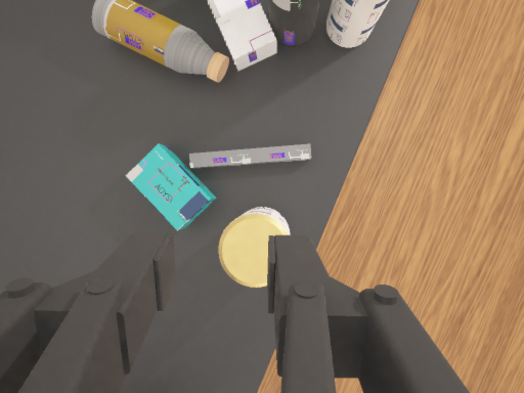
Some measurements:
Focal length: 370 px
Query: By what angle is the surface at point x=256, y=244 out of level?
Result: 0°
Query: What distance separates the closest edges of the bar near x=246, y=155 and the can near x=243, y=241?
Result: 5.2 centimeters
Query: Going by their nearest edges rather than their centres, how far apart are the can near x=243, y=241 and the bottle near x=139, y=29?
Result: 15.1 centimeters
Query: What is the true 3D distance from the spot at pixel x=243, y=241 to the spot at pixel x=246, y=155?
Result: 13.5 centimeters
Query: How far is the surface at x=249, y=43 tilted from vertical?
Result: 90°
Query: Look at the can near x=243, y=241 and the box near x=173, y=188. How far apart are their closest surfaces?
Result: 3.8 centimeters
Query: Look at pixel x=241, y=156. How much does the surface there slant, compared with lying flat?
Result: 0°
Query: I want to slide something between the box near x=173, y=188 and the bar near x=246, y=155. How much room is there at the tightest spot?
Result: 0.5 centimeters
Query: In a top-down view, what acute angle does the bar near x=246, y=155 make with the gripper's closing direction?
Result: 5°
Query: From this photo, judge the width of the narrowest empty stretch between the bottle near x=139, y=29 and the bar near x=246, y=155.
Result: 7.8 centimeters
